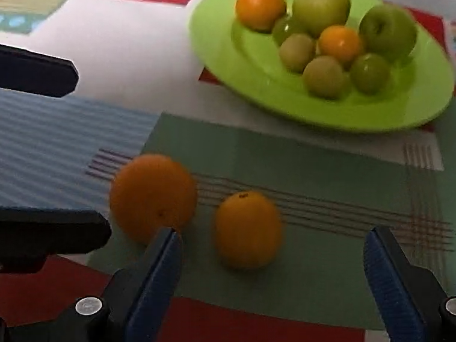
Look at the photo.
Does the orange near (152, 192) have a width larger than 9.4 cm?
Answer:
no
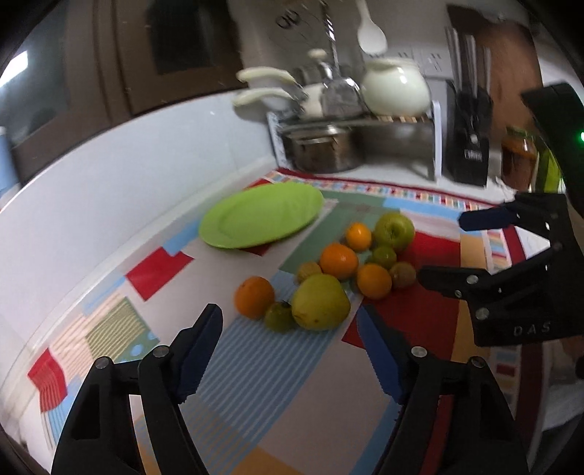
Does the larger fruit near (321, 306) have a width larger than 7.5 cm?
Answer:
no
